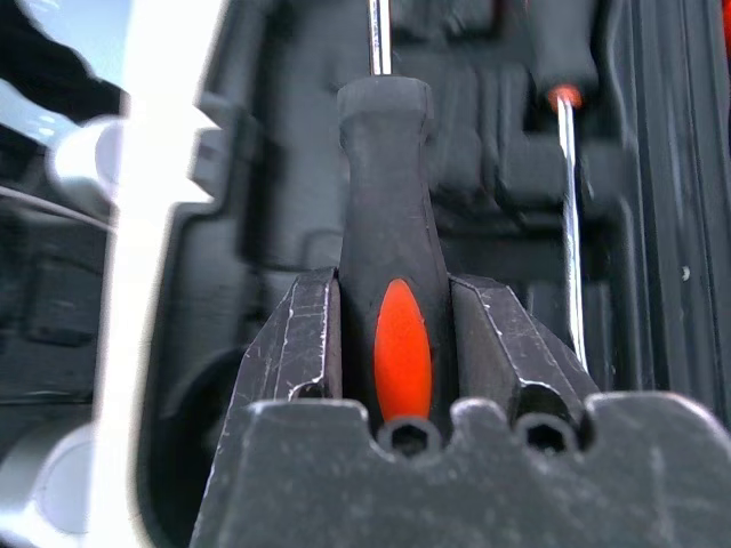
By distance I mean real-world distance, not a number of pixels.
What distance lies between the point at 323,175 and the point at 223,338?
0.195 ft

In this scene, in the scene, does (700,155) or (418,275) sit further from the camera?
(700,155)

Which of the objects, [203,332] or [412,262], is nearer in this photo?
[412,262]

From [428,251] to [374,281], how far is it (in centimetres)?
1.3

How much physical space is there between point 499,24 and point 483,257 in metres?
0.08

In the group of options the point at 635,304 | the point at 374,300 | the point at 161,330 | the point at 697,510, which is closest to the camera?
the point at 697,510

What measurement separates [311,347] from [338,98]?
0.06 metres

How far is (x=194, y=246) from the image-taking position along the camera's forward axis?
5.36 inches

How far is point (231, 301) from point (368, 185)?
0.06 meters

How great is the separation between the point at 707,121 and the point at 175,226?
153 millimetres

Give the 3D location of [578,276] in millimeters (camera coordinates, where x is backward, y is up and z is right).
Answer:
(-119, -1, 58)

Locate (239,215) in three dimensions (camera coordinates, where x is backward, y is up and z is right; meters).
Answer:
(-0.140, 0.018, -0.037)

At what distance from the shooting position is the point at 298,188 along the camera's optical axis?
14.5 cm

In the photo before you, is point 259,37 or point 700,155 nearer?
point 700,155

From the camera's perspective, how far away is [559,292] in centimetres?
12.0

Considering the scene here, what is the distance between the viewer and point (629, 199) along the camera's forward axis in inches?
4.67

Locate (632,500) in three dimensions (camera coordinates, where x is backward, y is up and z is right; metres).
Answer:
(-0.040, -0.020, 0.025)

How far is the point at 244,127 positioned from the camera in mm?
144

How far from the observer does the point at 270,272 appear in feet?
0.45

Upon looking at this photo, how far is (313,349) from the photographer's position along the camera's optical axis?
0.207 feet

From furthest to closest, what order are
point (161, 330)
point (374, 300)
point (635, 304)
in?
point (161, 330) → point (635, 304) → point (374, 300)

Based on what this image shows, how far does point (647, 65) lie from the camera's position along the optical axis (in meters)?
0.12

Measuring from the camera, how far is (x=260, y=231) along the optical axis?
142 millimetres
